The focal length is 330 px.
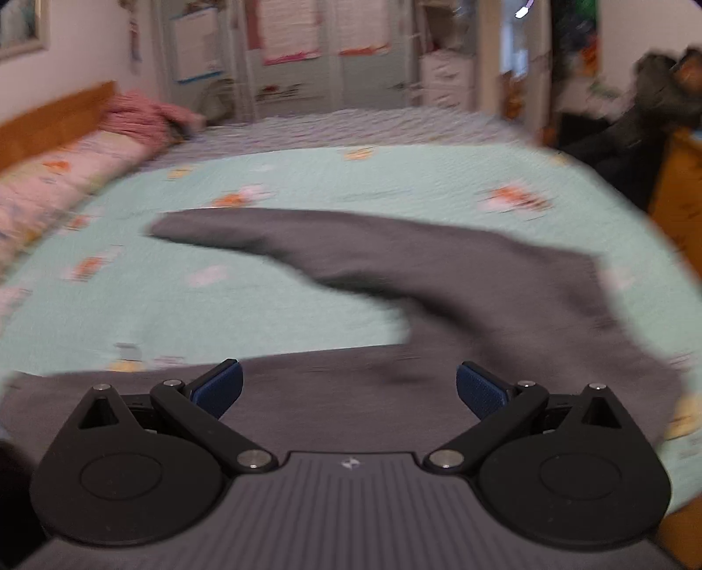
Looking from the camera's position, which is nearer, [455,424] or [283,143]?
[455,424]

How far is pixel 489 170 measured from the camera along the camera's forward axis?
0.684m

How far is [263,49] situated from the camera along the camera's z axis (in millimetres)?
1893

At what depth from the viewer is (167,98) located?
207.4cm

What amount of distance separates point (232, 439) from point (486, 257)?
400mm

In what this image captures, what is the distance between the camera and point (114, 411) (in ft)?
0.211

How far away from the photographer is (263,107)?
2.186 m

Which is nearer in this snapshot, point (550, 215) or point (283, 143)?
point (550, 215)

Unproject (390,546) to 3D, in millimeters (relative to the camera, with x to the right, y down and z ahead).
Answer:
(5, 38, 36)

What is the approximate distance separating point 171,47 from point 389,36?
1730 millimetres

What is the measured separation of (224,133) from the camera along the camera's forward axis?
1.370 metres

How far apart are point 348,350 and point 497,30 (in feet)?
14.961

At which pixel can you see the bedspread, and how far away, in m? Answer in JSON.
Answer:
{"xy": [263, 184], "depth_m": 0.703}

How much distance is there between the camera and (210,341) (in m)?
0.323

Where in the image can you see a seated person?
[649,101]

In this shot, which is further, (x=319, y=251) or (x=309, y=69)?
(x=309, y=69)

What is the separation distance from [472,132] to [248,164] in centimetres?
76.9

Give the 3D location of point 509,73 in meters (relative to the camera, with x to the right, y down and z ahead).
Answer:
(1.979, -2.704, 3.159)

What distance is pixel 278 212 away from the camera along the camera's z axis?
533 mm
